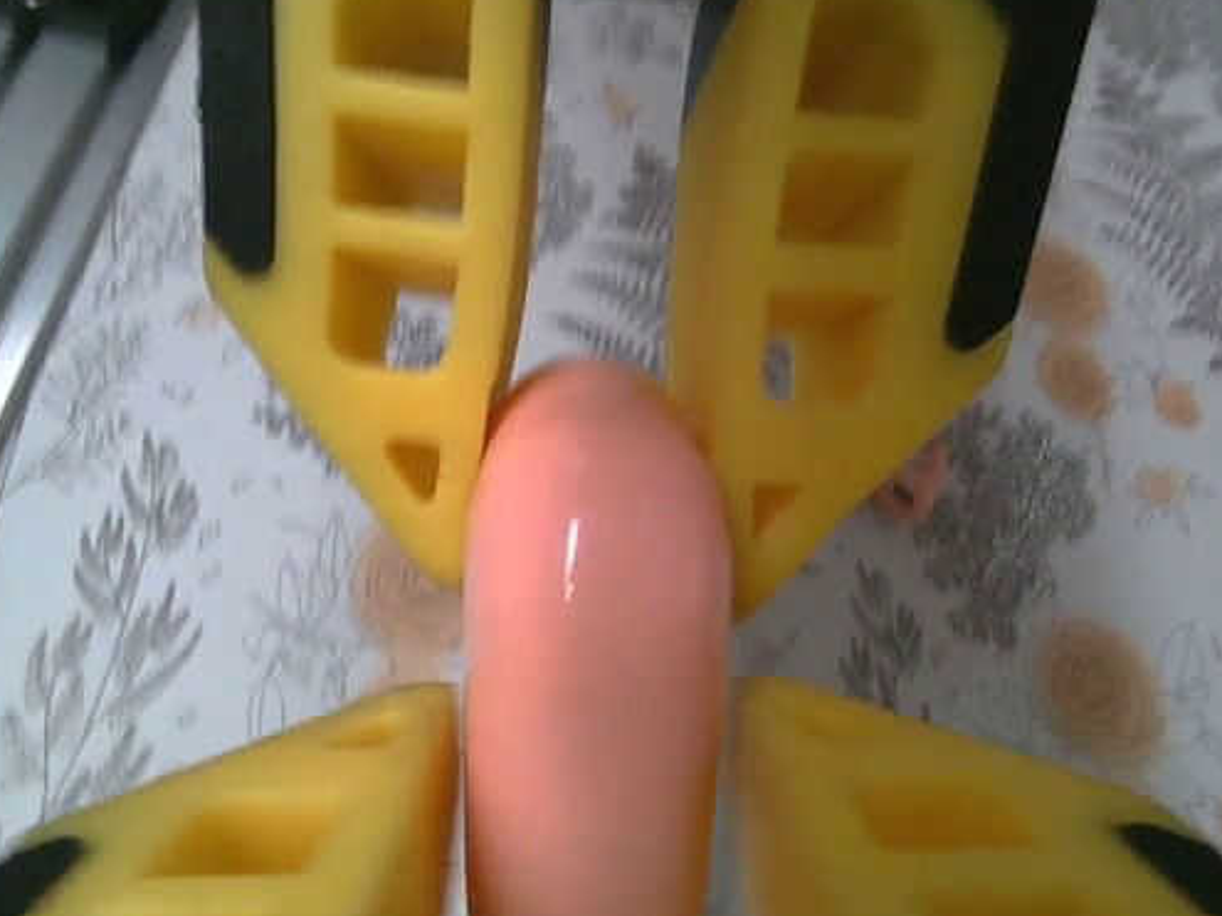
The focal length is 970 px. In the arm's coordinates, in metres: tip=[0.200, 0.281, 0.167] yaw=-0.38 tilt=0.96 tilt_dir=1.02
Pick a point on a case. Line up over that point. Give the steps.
Case: pixel (596, 633)
Spot straight below the gripper: (597, 727)
Gap right in the image ≈ -0.006 m
Gap up in the image ≈ 0.003 m
Image right, in the arm's axes = (cos(yaw), sin(yaw)) = (cos(-0.38), sin(-0.38)) = (0.929, -0.371)
Image up, in the arm's axes = (-sin(yaw), cos(yaw)) = (0.371, 0.929)
Move = gap right × image right + gap up × image up = -0.006 × (0.929, -0.371) + 0.003 × (0.371, 0.929) = (-0.004, 0.005) m
New position = tip + move = (0.200, 0.281) + (-0.004, 0.005) = (0.196, 0.286) m
Distance to move = √((-0.004)² + 0.005²) = 0.006 m
Lined up before moving (within 0.02 m)? 0.006 < 0.02, so yes
